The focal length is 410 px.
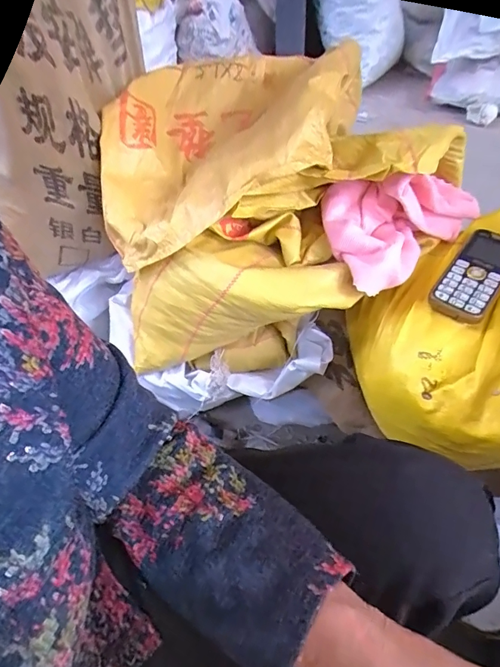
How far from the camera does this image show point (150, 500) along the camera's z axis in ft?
0.94

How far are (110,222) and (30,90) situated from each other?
0.480ft

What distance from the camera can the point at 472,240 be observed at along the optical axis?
50.6cm

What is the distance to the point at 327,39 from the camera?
1.29 meters

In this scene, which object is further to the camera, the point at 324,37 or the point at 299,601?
the point at 324,37

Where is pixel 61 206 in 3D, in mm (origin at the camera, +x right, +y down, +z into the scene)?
(-243, -164, 535)

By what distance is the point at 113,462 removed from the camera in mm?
286

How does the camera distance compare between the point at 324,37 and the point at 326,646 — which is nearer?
the point at 326,646

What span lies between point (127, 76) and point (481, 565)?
2.143ft

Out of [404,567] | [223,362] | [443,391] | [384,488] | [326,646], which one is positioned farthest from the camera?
[223,362]

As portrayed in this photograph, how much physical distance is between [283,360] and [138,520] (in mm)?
333

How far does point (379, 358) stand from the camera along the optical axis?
459 millimetres

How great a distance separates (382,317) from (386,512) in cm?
24.7

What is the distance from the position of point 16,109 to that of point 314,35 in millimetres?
1199

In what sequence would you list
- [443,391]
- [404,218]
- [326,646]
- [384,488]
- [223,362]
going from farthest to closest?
[223,362], [404,218], [443,391], [384,488], [326,646]

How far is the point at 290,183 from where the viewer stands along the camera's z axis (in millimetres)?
450

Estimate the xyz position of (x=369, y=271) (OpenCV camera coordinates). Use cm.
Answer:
(13.2, -6.9, 45.8)

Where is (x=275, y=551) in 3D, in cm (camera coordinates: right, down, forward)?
(1.6, 13.1, 25.0)

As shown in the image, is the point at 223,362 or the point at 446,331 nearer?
the point at 446,331

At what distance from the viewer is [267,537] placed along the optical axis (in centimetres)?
25.7

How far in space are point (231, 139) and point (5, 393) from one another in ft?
1.34

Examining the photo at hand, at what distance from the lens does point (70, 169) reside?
50.0 cm

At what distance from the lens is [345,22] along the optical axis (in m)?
1.16
